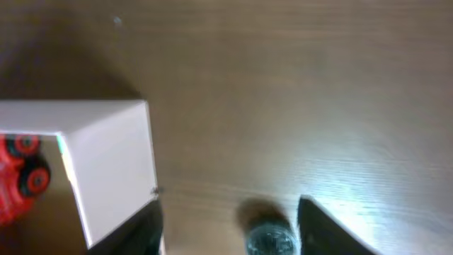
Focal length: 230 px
Do you know how far the fingertips are from the red toy truck? Answer: Around 0.235 m
